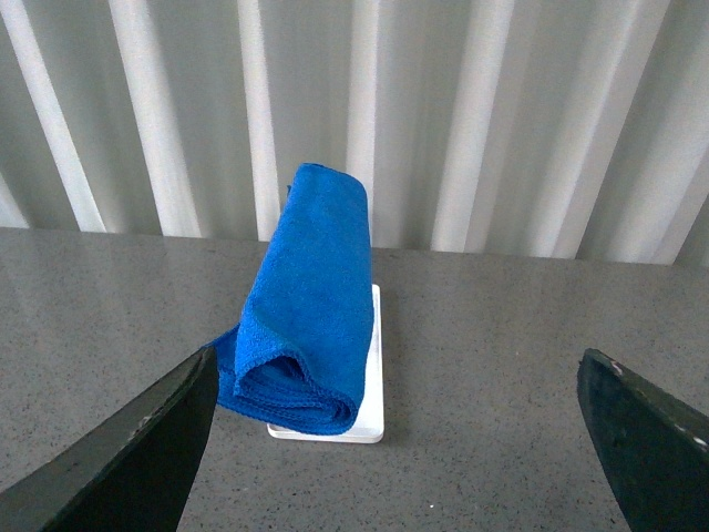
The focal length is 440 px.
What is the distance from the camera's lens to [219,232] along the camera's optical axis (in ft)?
2.453

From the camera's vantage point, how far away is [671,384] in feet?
1.575

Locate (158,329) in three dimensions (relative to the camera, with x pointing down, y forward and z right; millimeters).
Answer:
(69, 528, -234)

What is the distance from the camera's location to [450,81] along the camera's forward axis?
1.940 feet

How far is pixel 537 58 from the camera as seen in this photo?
577 mm

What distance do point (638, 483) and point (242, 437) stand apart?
0.373m

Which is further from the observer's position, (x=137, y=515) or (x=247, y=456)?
(x=247, y=456)

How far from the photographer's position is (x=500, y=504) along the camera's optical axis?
355 mm

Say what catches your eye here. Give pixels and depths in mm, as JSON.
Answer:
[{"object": "towel", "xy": [310, 299], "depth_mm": 333}]

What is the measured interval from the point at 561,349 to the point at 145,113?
24.61 inches

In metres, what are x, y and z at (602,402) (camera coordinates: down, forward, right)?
(0.027, 0.091, 0.051)

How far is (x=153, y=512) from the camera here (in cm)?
7.5

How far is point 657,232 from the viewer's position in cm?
67.4

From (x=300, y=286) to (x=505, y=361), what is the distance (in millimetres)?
280

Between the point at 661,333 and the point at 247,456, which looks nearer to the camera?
the point at 247,456

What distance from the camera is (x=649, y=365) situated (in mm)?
505

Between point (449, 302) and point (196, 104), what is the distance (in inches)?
17.66

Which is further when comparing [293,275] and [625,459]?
[293,275]
